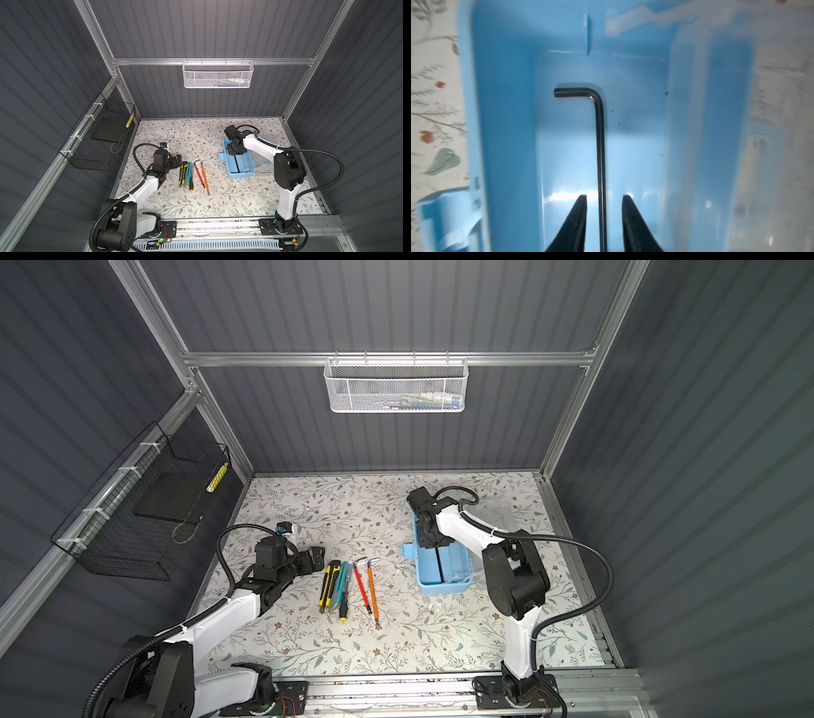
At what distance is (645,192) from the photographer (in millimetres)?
163

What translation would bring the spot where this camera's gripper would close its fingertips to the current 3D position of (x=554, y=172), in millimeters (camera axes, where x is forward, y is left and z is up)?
(52, 52, 3)

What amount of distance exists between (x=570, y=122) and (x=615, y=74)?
0.207 feet

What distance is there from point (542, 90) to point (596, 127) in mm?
61

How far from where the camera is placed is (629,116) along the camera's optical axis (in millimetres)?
149

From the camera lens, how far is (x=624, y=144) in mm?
152

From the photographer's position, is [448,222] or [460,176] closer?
[448,222]

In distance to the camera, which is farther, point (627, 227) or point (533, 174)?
point (533, 174)

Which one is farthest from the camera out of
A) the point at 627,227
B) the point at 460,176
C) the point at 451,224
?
the point at 460,176

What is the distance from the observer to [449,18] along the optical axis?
12.0 centimetres

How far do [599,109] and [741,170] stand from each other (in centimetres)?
19.5

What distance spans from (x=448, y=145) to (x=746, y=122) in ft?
1.053

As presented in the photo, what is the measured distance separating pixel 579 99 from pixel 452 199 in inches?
4.41

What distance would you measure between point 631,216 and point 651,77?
121 mm

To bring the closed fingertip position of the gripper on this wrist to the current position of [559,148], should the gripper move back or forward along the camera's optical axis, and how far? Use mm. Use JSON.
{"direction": "forward", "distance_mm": 49}

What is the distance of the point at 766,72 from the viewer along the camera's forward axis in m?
0.165

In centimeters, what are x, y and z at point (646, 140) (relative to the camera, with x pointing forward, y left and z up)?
(15.5, -4.6, -1.8)

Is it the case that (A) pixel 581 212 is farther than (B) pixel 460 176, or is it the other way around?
(B) pixel 460 176

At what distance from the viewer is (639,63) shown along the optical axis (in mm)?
143

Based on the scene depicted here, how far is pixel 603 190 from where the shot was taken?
0.508 feet

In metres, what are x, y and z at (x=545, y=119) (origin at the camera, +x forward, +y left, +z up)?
(0.138, 0.059, 0.003)

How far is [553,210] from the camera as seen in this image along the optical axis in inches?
5.98

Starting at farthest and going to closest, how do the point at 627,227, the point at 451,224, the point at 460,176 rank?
the point at 460,176 → the point at 451,224 → the point at 627,227

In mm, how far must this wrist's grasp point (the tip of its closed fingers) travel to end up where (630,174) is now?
70

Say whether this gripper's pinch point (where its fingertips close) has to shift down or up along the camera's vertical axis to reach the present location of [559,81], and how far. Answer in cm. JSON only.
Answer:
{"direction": "up", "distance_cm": 8.7}

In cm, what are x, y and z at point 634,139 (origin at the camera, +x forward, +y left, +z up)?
(15.3, -3.2, -1.6)

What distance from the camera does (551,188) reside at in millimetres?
148
